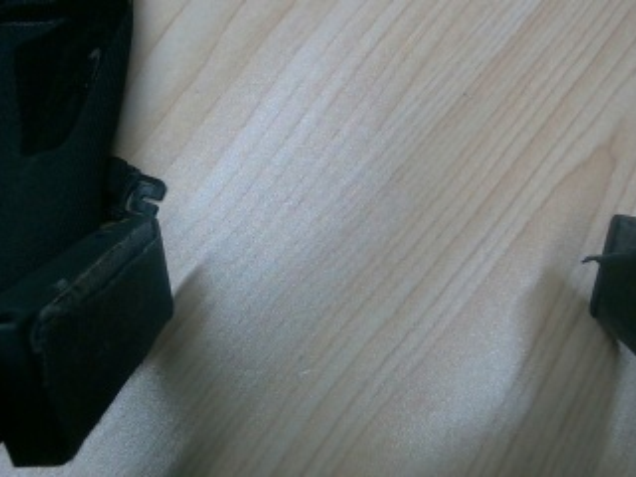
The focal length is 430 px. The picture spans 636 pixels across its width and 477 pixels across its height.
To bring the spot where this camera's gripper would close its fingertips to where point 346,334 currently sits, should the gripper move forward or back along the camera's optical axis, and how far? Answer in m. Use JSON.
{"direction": "back", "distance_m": 0.017}

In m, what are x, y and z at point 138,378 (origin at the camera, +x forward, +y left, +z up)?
(0.092, 0.037, -0.029)

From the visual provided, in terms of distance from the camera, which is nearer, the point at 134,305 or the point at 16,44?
the point at 134,305

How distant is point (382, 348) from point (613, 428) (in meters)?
0.049

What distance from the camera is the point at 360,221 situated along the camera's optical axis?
0.103 metres

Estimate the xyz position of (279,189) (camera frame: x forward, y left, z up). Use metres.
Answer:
(0.108, 0.009, 0.012)

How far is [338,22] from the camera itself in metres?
0.129

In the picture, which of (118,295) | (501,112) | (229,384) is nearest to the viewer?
(118,295)

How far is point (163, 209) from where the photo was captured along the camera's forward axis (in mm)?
108

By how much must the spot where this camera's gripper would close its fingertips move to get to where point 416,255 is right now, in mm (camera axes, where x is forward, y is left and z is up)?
(-11, -5, -2)

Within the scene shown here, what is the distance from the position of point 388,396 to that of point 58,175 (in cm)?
8.3

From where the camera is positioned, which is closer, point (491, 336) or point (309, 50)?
point (491, 336)

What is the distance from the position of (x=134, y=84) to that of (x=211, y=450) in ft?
0.320

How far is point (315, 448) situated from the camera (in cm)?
8.5

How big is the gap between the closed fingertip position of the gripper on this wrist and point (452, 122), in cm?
3.8

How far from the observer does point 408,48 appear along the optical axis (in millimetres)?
124

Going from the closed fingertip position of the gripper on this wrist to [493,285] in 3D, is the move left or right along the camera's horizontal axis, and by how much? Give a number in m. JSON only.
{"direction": "right", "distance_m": 0.022}

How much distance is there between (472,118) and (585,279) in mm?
50

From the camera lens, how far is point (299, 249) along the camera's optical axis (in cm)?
10.1

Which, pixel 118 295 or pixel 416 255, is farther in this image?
pixel 416 255

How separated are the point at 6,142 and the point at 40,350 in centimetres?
6.5

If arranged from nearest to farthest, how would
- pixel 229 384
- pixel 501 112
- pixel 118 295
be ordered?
1. pixel 118 295
2. pixel 229 384
3. pixel 501 112

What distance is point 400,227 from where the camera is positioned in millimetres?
102

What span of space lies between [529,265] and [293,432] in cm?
6.4

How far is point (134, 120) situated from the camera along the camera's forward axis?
0.119 m

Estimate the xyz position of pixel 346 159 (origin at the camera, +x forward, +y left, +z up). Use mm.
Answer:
(110, -8, 20)

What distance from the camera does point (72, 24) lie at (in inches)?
4.81
